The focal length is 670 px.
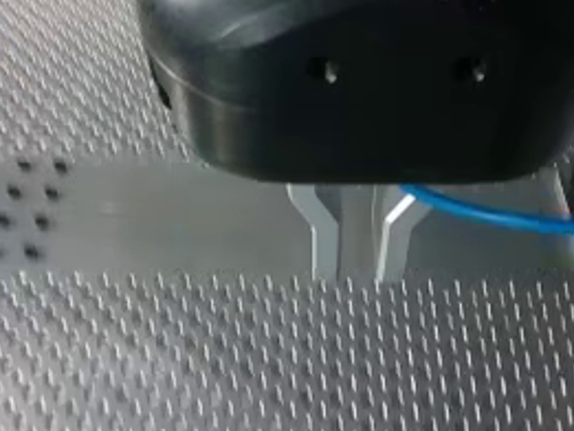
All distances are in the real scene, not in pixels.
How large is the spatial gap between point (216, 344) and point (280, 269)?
7.6cm

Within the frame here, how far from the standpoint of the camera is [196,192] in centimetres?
55.0

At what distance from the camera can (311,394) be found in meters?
0.43

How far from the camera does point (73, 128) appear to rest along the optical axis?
0.60 meters

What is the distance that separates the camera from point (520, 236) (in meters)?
0.52

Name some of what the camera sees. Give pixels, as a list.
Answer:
- cable (495, 214)

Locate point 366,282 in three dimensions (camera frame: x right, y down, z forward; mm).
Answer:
(59, 50, 491)

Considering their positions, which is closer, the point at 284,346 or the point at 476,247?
the point at 284,346

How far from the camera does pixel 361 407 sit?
430mm

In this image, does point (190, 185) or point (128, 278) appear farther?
point (190, 185)

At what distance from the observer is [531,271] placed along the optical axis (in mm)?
498

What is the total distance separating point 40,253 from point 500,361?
344 millimetres

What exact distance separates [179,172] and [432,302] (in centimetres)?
23.4

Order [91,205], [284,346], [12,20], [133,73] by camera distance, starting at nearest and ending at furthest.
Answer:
1. [284,346]
2. [91,205]
3. [133,73]
4. [12,20]

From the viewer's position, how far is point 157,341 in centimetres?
46.3

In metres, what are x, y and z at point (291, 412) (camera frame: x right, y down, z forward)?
(0.003, 0.127, 0.428)

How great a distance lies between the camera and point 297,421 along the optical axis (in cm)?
42.4

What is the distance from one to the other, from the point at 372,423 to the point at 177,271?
7.14 inches
